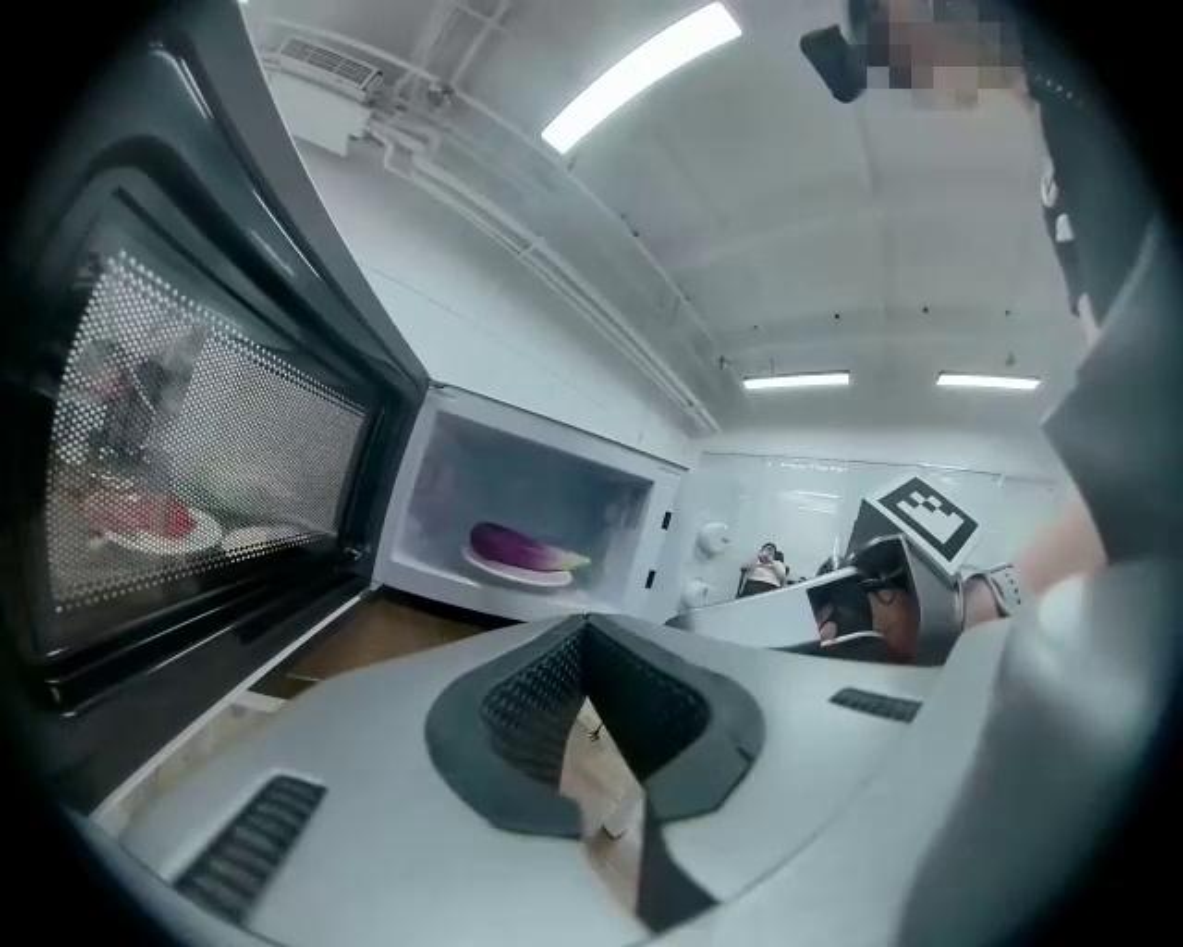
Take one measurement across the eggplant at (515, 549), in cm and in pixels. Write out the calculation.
Physical span ≈ 14.7 cm
Edge pixels: (470, 534), (573, 569)
Span in pixels = √((573 - 470)² + (569 - 534)²) = 109 px
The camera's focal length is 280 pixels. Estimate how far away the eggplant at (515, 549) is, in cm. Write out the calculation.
Depth = focal length · physical span / span in pixels = 280 · 14.7 / 109 = 37.8 cm
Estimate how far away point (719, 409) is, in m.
4.243
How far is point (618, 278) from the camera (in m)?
2.634
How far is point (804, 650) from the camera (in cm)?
9.5
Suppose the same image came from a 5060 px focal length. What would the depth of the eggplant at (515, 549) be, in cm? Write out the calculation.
Depth = focal length · physical span / span in pixels = 5060 · 14.7 / 109 = 682.4 cm
